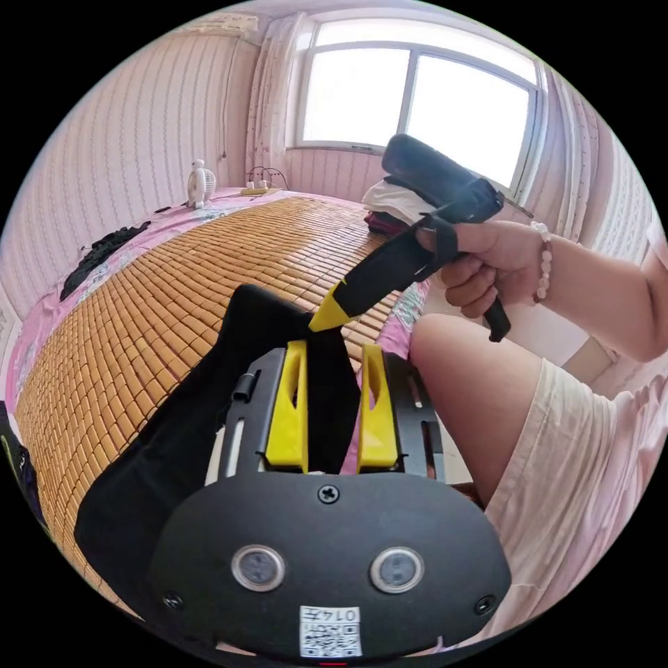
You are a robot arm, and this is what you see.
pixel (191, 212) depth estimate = 89.3 cm
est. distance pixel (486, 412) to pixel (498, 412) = 1.8 cm
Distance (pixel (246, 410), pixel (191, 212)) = 148.5 cm
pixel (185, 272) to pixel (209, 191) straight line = 104.9 cm
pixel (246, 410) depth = 7.4 cm
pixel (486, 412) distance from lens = 21.5 cm
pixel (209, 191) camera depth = 94.0 cm
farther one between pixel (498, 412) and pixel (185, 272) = pixel (185, 272)
